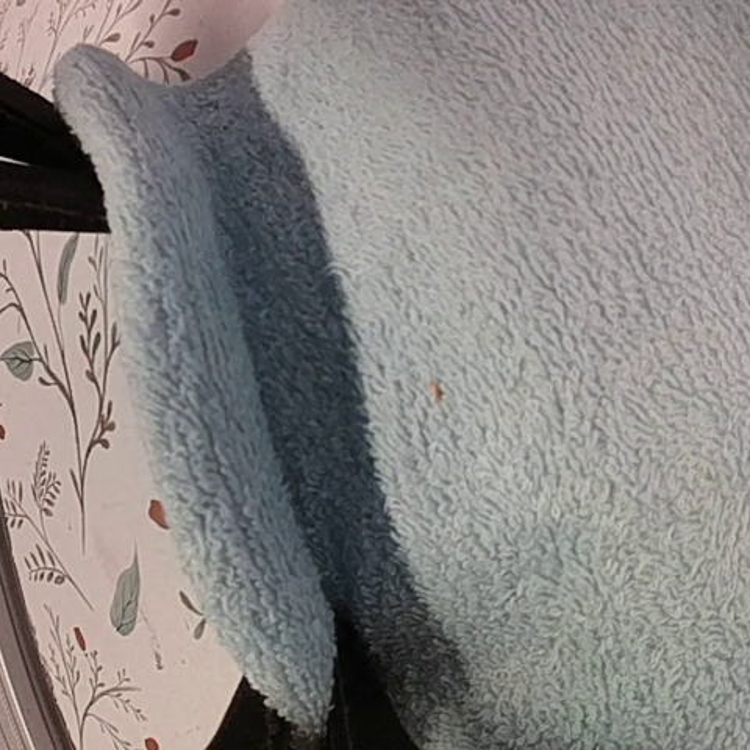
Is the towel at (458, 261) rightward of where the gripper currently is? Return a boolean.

True

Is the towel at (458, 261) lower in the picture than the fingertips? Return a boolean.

False

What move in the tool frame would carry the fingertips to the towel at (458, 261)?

Right by 0.9 inches, up by 2.7 inches, forward by 0.7 inches

